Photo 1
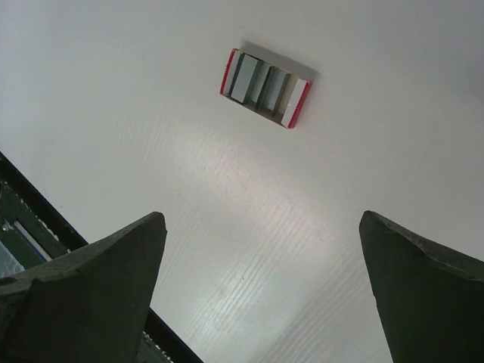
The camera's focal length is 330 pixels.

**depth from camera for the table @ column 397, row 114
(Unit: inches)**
Approx. 8.2 inches

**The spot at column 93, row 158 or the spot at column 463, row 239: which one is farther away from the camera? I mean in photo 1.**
The spot at column 93, row 158

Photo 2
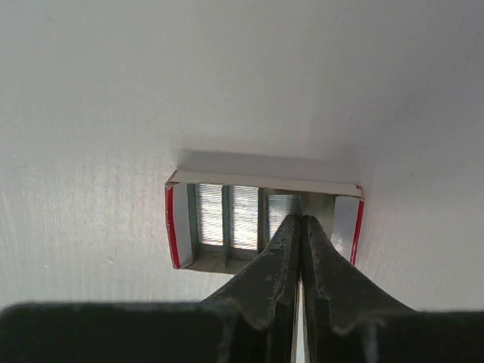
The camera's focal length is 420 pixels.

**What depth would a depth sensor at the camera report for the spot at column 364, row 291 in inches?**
Approx. 3.1 inches

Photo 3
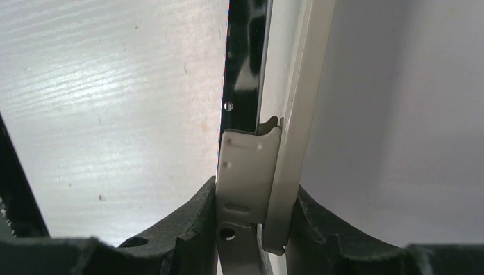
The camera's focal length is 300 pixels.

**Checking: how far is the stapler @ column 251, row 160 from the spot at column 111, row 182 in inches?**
Approx. 5.2 inches

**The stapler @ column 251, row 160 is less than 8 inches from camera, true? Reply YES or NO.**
YES

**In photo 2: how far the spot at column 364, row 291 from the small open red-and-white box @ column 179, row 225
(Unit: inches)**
Approx. 3.7 inches

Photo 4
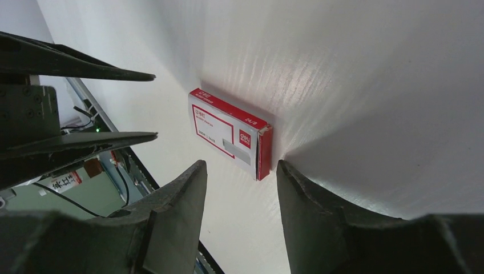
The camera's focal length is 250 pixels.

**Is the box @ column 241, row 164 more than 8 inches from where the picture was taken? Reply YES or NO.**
NO

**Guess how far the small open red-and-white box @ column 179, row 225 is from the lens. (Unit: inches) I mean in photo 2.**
Approx. 6.3 inches

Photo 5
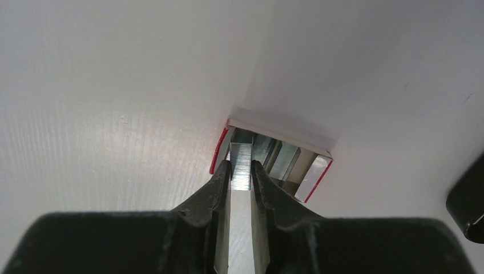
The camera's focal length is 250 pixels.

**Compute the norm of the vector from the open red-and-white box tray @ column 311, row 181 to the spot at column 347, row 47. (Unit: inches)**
Approx. 3.4 inches

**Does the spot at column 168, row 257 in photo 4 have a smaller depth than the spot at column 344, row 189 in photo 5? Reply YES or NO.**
YES

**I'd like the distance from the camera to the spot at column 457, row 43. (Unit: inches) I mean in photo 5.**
Approx. 4.8 inches

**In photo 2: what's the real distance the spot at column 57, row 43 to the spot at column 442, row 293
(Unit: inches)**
Approx. 6.5 inches

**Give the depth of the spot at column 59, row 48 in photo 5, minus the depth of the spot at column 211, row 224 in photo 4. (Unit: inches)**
-6.3 inches

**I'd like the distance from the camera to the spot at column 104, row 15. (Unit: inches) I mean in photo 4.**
Approx. 10.2 inches

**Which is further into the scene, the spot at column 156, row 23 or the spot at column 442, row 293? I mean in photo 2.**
The spot at column 442, row 293

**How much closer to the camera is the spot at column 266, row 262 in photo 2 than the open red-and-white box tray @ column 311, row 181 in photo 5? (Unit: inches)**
2.6 inches

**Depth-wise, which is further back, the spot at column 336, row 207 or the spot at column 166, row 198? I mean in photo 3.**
The spot at column 166, row 198

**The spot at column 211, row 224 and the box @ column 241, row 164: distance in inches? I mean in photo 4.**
Approx. 6.5 inches

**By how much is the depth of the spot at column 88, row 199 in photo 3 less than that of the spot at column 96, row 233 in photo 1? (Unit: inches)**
8.1 inches

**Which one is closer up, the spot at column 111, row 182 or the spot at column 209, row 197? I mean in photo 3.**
The spot at column 209, row 197

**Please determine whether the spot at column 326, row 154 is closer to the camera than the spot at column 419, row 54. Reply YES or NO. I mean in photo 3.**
NO

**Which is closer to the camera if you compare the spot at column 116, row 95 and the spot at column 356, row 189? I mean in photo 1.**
The spot at column 356, row 189

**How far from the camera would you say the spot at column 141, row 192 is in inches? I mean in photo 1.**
Approx. 14.1 inches

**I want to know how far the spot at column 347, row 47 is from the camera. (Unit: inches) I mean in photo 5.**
Approx. 5.0 inches

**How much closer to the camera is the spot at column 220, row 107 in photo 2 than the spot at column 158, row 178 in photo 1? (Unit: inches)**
7.7 inches

